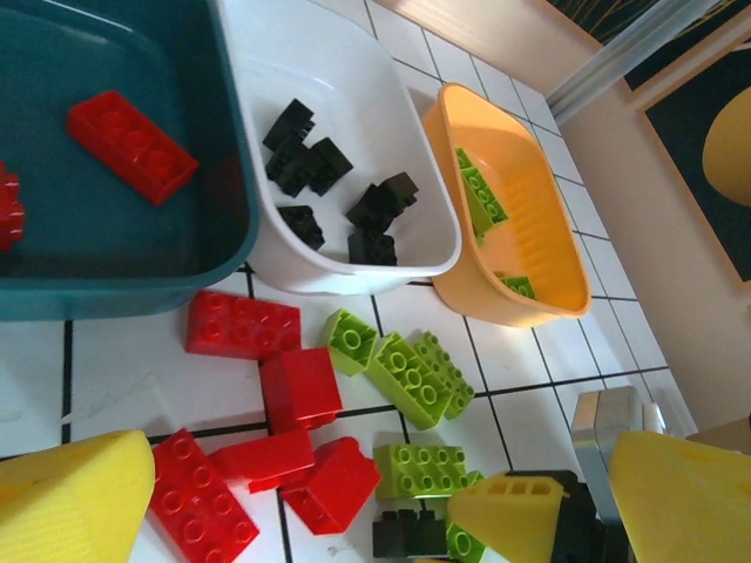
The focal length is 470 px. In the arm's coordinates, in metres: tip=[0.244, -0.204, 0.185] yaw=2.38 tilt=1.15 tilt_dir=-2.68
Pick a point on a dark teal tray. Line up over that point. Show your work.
Dark teal tray: pixel (70, 224)
Going straight down, the gripper lands at: (161, 521)
Gap right in the image ≈ -0.077 m
Gap up in the image ≈ 0.140 m
Image right, in the arm's axes = (cos(yaw), sin(yaw)) = (cos(2.38), sin(2.38)) = (-0.724, 0.690)
Image up, in the arm's axes = (-sin(yaw), cos(yaw)) = (-0.690, -0.724)
Move = gap right × image right + gap up × image up = -0.077 × (-0.724, 0.690) + 0.140 × (-0.690, -0.724) = (-0.041, -0.154) m
New position = tip + move = (0.244, -0.204) + (-0.041, -0.154) = (0.203, -0.358) m
Length of the move = √((-0.041)² + (-0.154)²) = 0.159 m
Lined up already (within 0.02 m)? 0.159 ≥ 0.02, so no
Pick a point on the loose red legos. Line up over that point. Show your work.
Loose red legos: pixel (241, 324)
Going straight down, the gripper lands at: (161, 521)
Gap right in the image ≈ 0.019 m
Gap up in the image ≈ 0.101 m
Image right, in the arm's axes = (cos(yaw), sin(yaw)) = (cos(2.38), sin(2.38)) = (-0.724, 0.690)
Image up, in the arm's axes = (-sin(yaw), cos(yaw)) = (-0.690, -0.724)
Move = gap right × image right + gap up × image up = 0.019 × (-0.724, 0.690) + 0.101 × (-0.690, -0.724) = (-0.083, -0.060) m
New position = tip + move = (0.244, -0.204) + (-0.083, -0.060) = (0.161, -0.264) m
Length of the move = √((-0.083)² + (-0.060)²) = 0.102 m
Lined up already (within 0.02 m)? 0.102 ≥ 0.02, so no
